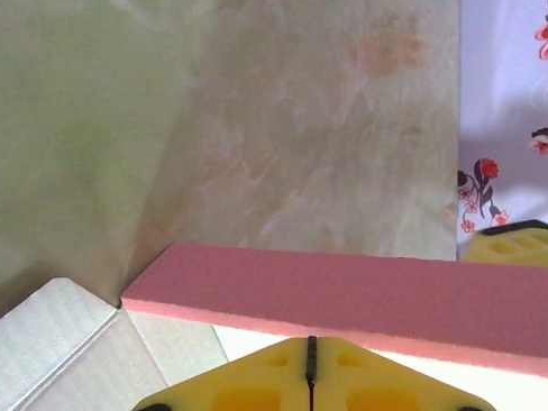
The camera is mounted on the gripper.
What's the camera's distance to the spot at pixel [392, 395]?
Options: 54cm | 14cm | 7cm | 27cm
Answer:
7cm
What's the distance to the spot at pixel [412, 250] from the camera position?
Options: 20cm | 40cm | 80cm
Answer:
40cm
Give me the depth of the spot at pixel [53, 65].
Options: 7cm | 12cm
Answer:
12cm
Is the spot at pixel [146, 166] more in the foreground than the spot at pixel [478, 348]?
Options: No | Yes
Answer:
No
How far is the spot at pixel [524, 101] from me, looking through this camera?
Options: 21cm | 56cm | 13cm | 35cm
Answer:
56cm
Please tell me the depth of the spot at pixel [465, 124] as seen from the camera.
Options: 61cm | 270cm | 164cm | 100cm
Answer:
61cm
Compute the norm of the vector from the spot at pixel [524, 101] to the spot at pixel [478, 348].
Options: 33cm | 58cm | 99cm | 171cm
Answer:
58cm
